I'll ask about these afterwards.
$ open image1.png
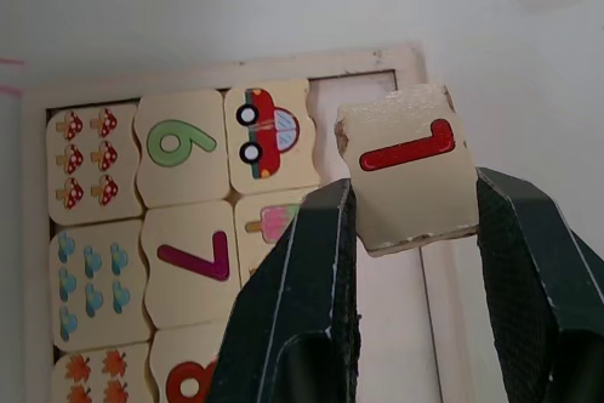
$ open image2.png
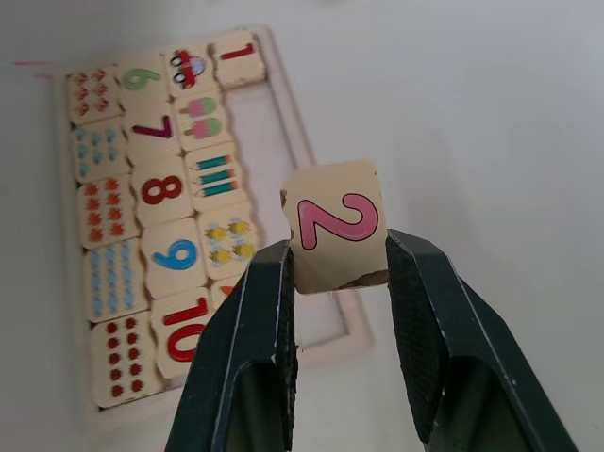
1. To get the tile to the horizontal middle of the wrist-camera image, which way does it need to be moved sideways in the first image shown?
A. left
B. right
A. left
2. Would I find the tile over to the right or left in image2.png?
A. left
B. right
A. left
